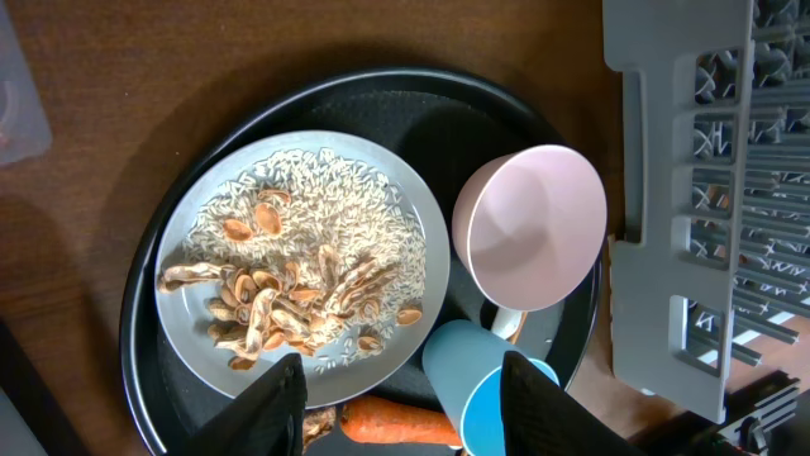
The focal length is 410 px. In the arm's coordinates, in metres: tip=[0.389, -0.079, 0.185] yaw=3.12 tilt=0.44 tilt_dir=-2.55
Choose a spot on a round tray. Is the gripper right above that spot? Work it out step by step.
Round tray: at (434, 114)
Spot straight below the gripper: (302, 227)
Error right in the image ≈ 0.095 m
Error up in the image ≈ 0.072 m
Image right, in the arm's axes = (cos(yaw), sin(yaw)) = (cos(3.12), sin(3.12)) = (-1.000, 0.022)
Image up, in the arm's axes = (-sin(yaw), cos(yaw)) = (-0.022, -1.000)
Move = error right * image right + error up * image up = 0.095 * (-1.000, 0.022) + 0.072 * (-0.022, -1.000) = (-0.097, -0.070) m
New position = tip + move = (0.389, -0.079) + (-0.097, -0.070) = (0.292, -0.149) m
Distance to move = sqrt((-0.097)^2 + (-0.070)^2) = 0.120 m
Lined up (within 0.02 m)? 0.120 >= 0.02, so no
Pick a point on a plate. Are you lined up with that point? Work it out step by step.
Plate: at (336, 385)
Spot straight below the gripper: (302, 227)
Error right in the image ≈ 0.020 m
Error up in the image ≈ -0.119 m
Image right, in the arm's axes = (cos(yaw), sin(yaw)) = (cos(3.12), sin(3.12)) = (-1.000, 0.022)
Image up, in the arm's axes = (-sin(yaw), cos(yaw)) = (-0.022, -1.000)
Move = error right * image right + error up * image up = 0.020 * (-1.000, 0.022) + (-0.119) * (-0.022, -1.000) = (-0.017, 0.119) m
New position = tip + move = (0.389, -0.079) + (-0.017, 0.119) = (0.372, 0.040) m
Distance to move = sqrt((-0.017)^2 + 0.119^2) = 0.120 m
Lined up (within 0.02 m)? 0.120 >= 0.02, so no
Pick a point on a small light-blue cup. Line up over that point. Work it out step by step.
Small light-blue cup: at (462, 356)
Spot straight below the gripper: (302, 227)
Error right in the image ≈ 0.100 m
Error up in the image ≈ -0.091 m
Image right, in the arm's axes = (cos(yaw), sin(yaw)) = (cos(3.12), sin(3.12)) = (-1.000, 0.022)
Image up, in the arm's axes = (-sin(yaw), cos(yaw)) = (-0.022, -1.000)
Move = error right * image right + error up * image up = 0.100 * (-1.000, 0.022) + (-0.091) * (-0.022, -1.000) = (-0.098, 0.093) m
New position = tip + move = (0.389, -0.079) + (-0.098, 0.093) = (0.291, 0.014) m
Distance to move = sqrt((-0.098)^2 + 0.093^2) = 0.135 m
Lined up before the move (within 0.02 m)? 0.135 >= 0.02, so no
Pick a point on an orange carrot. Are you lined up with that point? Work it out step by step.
Orange carrot: at (377, 422)
Spot straight below the gripper: (302, 227)
Error right in the image ≈ 0.046 m
Error up in the image ≈ -0.144 m
Image right, in the arm's axes = (cos(yaw), sin(yaw)) = (cos(3.12), sin(3.12)) = (-1.000, 0.022)
Image up, in the arm's axes = (-sin(yaw), cos(yaw)) = (-0.022, -1.000)
Move = error right * image right + error up * image up = 0.046 * (-1.000, 0.022) + (-0.144) * (-0.022, -1.000) = (-0.043, 0.145) m
New position = tip + move = (0.389, -0.079) + (-0.043, 0.145) = (0.346, 0.066) m
Distance to move = sqrt((-0.043)^2 + 0.145^2) = 0.151 m
Lined up (within 0.02 m)? 0.151 >= 0.02, so no
